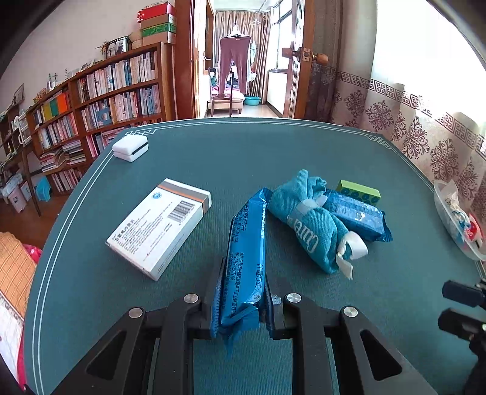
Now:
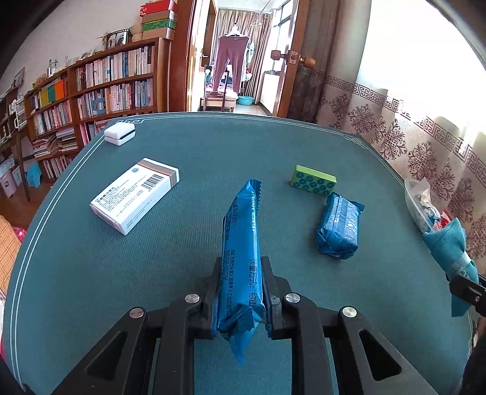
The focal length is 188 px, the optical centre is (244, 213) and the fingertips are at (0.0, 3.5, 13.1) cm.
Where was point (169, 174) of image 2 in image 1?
[200, 199]
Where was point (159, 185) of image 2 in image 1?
[190, 216]
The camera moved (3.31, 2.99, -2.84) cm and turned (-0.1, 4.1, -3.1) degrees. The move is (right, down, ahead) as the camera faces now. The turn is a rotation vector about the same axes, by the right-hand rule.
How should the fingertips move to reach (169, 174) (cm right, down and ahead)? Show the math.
Same point in image 1: (200, 199)
Lens distortion: too large to triangulate
Depth ≈ 20.8 cm
Right of the camera ≈ -9.0 cm
Down from the camera ≈ -4.7 cm
Offset = (right, down, depth) - fingertips = (-9.0, -4.7, 20.8) - (0.0, 3.5, 13.1) = (-9.0, -8.2, 7.7) cm
Would the fingertips close on that exact spot? no
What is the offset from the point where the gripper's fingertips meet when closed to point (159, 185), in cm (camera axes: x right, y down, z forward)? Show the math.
Same point in image 1: (190, 216)
Lens distortion: too large to triangulate
Depth ≈ 19.3 cm
Right of the camera ≈ -9.6 cm
Down from the camera ≈ -3.1 cm
Offset = (right, down, depth) - fingertips = (-9.6, -3.1, 19.3) - (0.0, 3.5, 13.1) = (-9.6, -6.6, 6.2) cm
Would the fingertips close on that exact spot? no
